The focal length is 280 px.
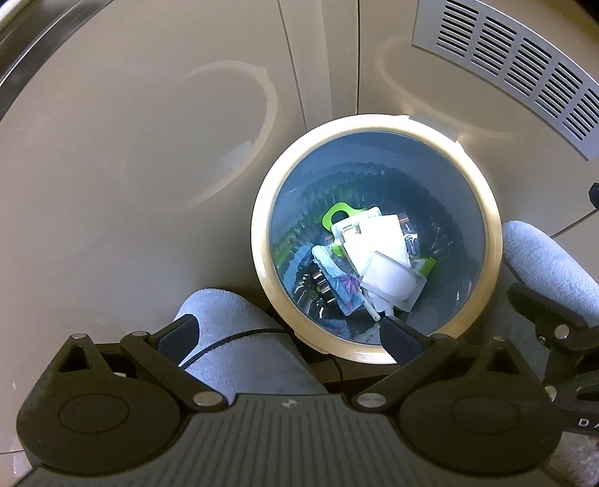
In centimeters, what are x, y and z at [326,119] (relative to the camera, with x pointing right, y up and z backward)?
(5.7, 20.9, -40.9)

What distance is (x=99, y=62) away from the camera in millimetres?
105

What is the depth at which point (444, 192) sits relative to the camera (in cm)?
34.2

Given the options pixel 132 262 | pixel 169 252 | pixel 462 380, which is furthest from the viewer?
pixel 169 252

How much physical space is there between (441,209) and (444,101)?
16.6 cm

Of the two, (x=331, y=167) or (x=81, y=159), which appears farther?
(x=331, y=167)

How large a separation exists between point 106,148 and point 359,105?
343 millimetres

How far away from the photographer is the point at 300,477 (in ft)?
0.12

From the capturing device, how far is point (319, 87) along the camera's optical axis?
13.31 inches

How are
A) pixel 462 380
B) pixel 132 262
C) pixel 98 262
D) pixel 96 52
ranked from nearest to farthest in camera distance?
1. pixel 462 380
2. pixel 96 52
3. pixel 98 262
4. pixel 132 262

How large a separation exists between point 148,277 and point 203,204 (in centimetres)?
9.5

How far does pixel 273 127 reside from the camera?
30.8 centimetres

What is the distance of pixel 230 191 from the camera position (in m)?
0.31

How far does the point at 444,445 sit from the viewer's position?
40mm

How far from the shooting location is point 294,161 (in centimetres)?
30.8

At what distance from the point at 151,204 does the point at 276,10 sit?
0.701 feet

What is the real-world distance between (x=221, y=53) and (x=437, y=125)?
0.27 meters

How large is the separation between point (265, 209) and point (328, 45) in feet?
0.76

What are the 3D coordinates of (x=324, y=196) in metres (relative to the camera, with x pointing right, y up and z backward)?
(0.056, 0.090, -0.455)

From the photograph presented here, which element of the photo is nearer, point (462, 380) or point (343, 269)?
point (462, 380)

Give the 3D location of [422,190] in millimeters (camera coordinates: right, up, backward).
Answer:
(199, 92, -384)

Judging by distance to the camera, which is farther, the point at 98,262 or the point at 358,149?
the point at 358,149

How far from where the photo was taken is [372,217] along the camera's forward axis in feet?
1.47
